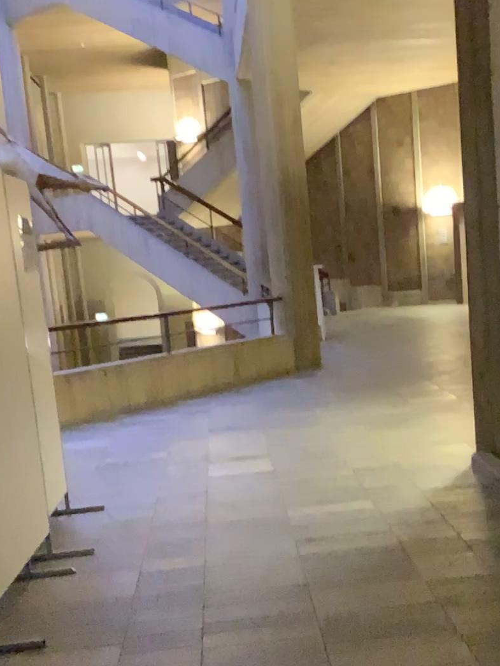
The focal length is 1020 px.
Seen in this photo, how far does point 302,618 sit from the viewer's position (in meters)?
3.95

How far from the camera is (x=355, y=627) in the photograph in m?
3.79

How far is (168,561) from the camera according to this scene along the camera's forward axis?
16.0 ft

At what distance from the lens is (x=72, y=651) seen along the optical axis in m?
3.84

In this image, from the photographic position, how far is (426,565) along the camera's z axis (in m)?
4.42

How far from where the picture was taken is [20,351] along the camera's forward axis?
4.63 metres
